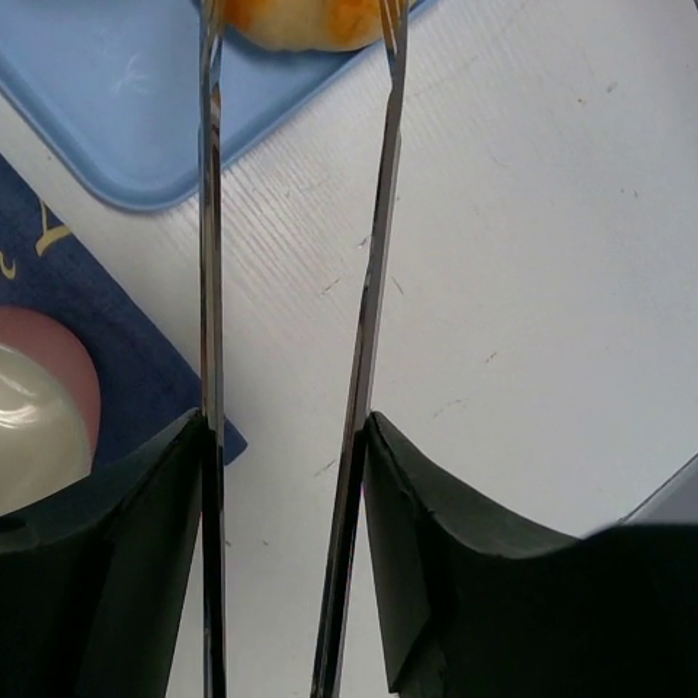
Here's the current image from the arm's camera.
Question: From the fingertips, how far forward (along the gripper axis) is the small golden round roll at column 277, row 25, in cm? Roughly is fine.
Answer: ~17 centimetres

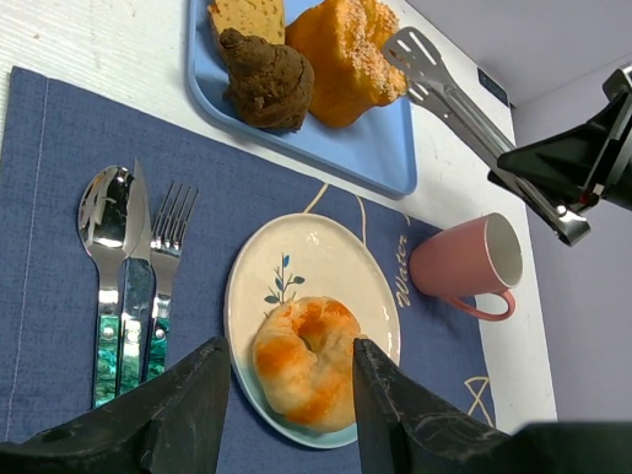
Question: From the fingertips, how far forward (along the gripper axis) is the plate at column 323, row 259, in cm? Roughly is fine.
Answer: ~23 centimetres

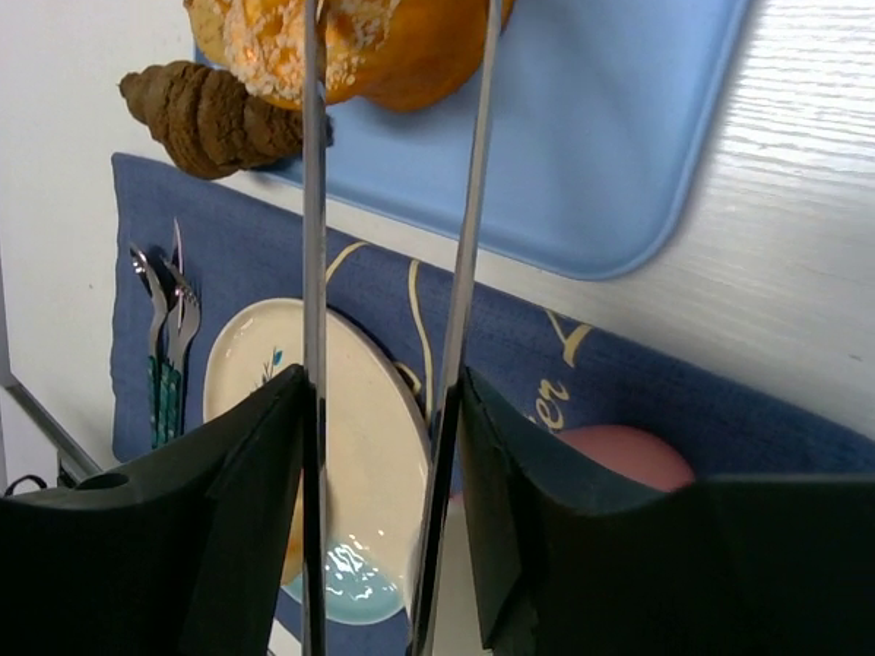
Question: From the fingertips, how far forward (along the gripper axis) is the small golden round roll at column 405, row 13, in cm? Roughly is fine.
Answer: ~12 centimetres

